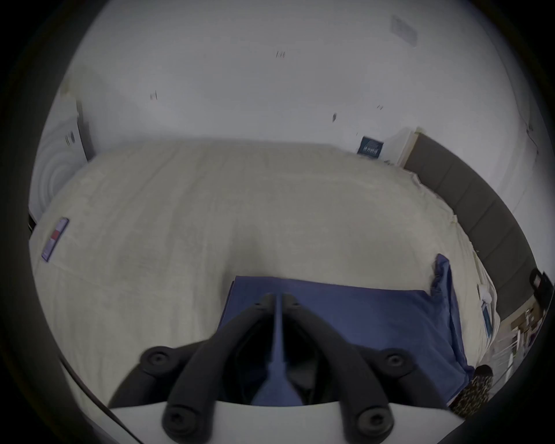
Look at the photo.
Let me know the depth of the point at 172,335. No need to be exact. 6 in.
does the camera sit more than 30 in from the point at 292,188 No.
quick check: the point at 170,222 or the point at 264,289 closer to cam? The point at 264,289.
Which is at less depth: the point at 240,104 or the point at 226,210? The point at 226,210.
